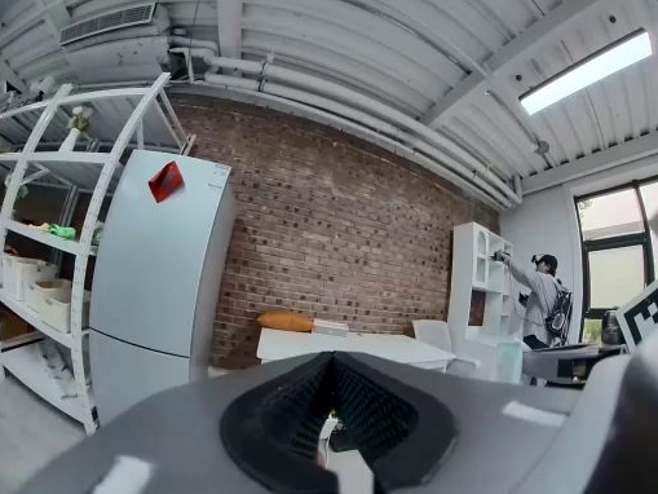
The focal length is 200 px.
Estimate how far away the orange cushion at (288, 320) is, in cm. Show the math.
Real span ≈ 35.4 cm
Edges: (258, 318), (312, 323)
Apparent span = √((312 - 258)² + (323 - 318)²) = 54 px
Distance = focal length × real span / apparent span = 200 × 35.4 / 54 = 131.1 cm
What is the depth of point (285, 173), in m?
1.497
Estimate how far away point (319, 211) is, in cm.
157.1
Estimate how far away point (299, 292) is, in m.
1.451
